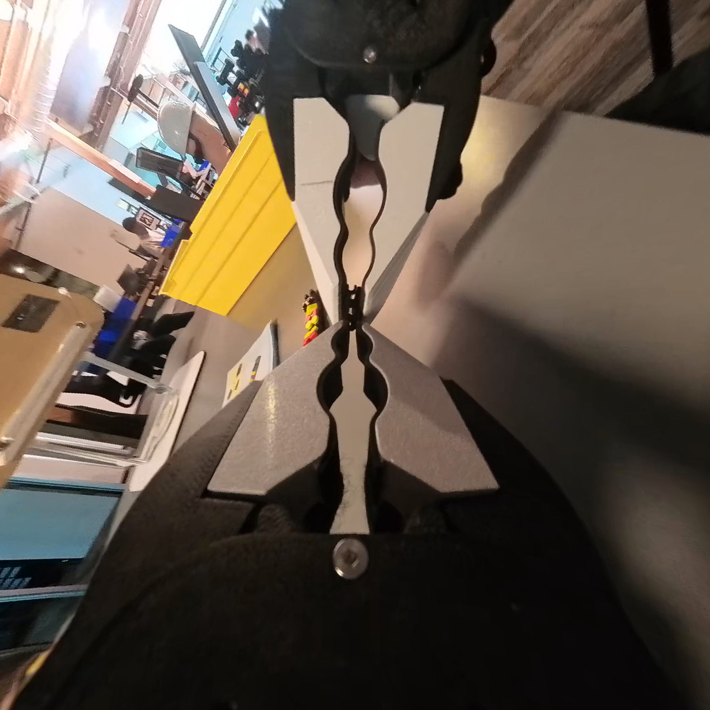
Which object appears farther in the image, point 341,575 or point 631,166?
point 631,166

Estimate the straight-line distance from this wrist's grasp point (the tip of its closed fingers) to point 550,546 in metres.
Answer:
0.115

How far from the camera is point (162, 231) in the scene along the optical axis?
176.53 inches

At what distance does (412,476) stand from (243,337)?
38.9cm

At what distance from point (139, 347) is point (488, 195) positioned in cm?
290.4

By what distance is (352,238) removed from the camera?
300 mm

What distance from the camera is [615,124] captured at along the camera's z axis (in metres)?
0.146

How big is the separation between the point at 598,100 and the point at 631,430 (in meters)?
1.414

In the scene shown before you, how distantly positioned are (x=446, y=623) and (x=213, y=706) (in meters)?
0.032

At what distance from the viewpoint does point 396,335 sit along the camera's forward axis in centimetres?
19.7

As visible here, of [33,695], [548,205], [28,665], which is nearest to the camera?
[33,695]

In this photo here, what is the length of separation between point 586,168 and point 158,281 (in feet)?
10.157

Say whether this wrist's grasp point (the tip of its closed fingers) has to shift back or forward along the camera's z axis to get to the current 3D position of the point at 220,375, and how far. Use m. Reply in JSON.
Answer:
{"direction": "forward", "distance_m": 0.264}

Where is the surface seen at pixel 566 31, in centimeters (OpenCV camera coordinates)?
(85.3, -130.6, 120.3)

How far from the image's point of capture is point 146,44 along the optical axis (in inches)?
176.78

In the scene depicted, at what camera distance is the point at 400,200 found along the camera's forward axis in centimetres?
13.3

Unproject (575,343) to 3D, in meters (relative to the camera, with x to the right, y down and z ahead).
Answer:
(0.090, -0.005, 0.121)

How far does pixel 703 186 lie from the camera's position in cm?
11.2

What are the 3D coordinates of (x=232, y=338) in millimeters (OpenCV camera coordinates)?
(-184, -25, 446)

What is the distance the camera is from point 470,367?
0.149m

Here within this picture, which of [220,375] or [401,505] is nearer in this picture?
[401,505]

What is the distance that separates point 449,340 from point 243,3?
6.390 m

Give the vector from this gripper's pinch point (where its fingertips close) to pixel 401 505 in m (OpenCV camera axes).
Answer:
(0.011, 0.051, -0.080)

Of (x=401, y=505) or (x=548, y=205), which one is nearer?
(x=401, y=505)

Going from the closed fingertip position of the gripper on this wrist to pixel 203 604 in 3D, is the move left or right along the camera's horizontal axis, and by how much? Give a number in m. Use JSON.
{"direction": "left", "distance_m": 0.023}

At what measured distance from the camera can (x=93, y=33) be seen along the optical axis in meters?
4.145

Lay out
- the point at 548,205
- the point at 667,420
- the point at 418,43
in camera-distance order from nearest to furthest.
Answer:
the point at 667,420 < the point at 418,43 < the point at 548,205
